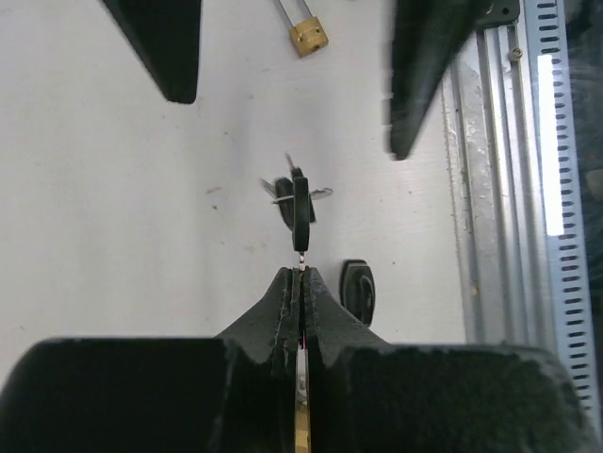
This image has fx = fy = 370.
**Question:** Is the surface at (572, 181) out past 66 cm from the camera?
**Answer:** No.

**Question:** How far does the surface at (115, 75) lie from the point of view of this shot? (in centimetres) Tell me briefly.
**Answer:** Measured from the camera, the surface at (115, 75) is 35.7 cm away.

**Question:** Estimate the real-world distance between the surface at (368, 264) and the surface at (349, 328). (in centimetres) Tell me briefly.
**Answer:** Measured in 3D, the distance from the surface at (368, 264) to the surface at (349, 328) is 28.4 cm.

